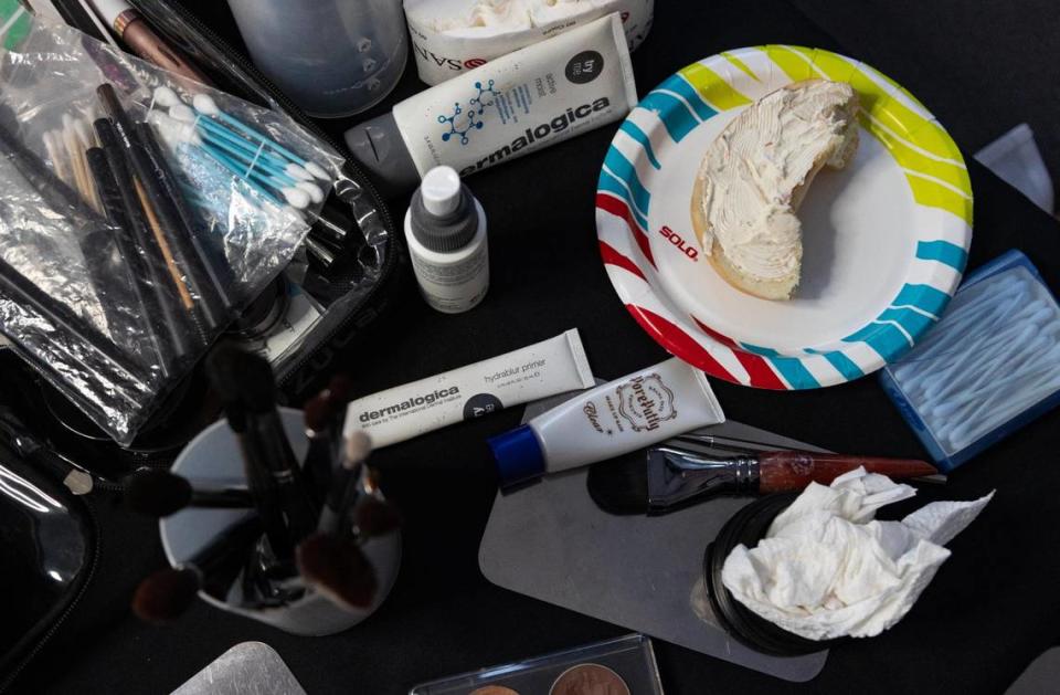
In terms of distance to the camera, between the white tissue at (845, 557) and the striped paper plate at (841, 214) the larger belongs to the striped paper plate.
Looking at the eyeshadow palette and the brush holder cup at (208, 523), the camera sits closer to the brush holder cup.
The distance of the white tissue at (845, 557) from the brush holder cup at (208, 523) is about 29.7 centimeters.
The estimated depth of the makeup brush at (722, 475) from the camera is 74.8 centimeters.
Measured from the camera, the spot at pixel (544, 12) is 77.3 centimeters away.
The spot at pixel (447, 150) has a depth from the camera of 77.9 centimeters.
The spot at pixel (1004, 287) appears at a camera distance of 77.6 centimeters.
